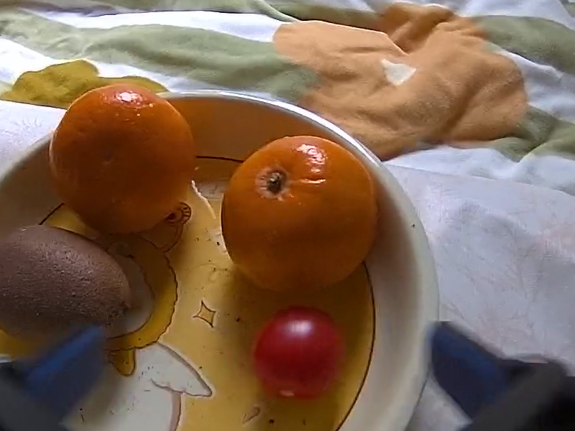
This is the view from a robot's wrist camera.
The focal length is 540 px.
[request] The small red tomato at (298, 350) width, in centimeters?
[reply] around 3.1 centimeters
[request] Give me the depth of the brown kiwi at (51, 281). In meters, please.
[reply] around 0.183 meters
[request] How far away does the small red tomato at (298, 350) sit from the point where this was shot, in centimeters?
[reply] around 17.0 centimeters
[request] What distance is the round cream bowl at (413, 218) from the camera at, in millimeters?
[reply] around 191 millimeters
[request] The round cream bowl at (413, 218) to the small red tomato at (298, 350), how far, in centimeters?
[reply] around 6.4 centimeters
